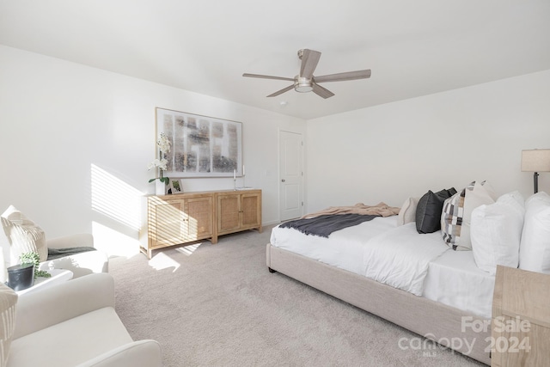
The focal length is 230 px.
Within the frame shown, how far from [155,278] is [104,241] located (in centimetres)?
120

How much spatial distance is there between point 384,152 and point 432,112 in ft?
3.40

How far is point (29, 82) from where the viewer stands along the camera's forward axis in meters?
2.74

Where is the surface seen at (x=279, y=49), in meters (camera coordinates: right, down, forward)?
(0.05, -1.50, 2.61)

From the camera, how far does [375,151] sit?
484 cm

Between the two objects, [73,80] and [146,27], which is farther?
[73,80]

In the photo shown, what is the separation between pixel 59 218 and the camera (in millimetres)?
2928

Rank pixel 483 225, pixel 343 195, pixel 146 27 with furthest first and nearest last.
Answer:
pixel 343 195 > pixel 146 27 > pixel 483 225

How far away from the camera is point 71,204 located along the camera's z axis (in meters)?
3.01

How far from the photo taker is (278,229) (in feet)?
8.90

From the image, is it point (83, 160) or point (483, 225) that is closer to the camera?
point (483, 225)

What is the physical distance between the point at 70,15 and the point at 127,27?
45 cm

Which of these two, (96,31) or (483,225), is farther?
(96,31)

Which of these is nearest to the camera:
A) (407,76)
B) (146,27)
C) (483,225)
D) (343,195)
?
(483,225)

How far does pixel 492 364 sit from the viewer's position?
0.82m

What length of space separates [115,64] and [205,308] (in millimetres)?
3198

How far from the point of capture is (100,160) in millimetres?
3211

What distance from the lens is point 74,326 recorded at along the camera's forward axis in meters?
1.14

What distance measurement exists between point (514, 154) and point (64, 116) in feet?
20.3

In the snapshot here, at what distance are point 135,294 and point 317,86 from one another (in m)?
2.90

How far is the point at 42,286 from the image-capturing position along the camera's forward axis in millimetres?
1308

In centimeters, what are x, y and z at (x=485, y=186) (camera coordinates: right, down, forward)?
(204, 3, 227)

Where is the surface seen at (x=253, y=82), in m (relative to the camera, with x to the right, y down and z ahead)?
(-0.34, -1.54, 3.59)
